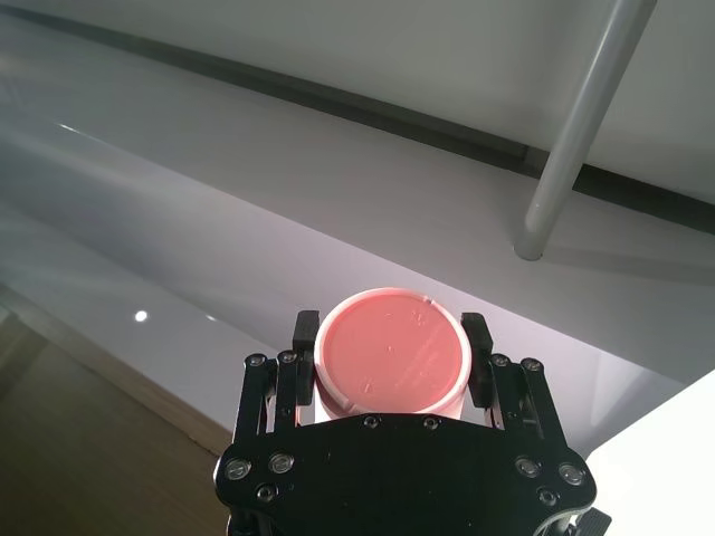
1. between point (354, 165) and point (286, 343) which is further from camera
point (286, 343)
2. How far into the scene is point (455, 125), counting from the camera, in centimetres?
99.8
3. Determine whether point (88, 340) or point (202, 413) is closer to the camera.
point (202, 413)
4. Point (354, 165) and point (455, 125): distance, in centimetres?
26.7
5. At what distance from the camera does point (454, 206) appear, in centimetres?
83.6
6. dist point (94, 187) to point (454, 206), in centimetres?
90.4
